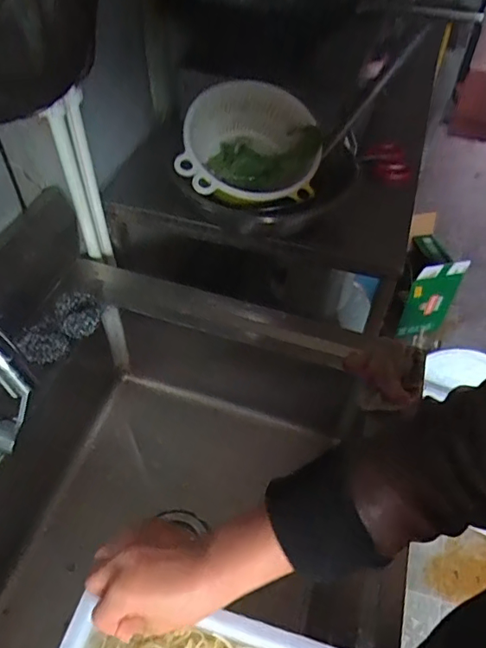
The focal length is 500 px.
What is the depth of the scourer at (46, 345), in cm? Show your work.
Endpoints: (16, 345), (69, 345)
Real size ≈ 7.1 cm
Size in the image = 69 - 16 = 53 px
Depth = focal length * real size / size in the image = 500 * 7.1 / 53 = 67.0 cm
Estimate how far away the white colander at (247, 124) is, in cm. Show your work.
Endpoints: (174, 159), (321, 159)
Real size ≈ 22.6 cm
Size in the image = 321 - 174 = 147 px
Depth = focal length * real size / size in the image = 500 * 22.6 / 147 = 76.9 cm
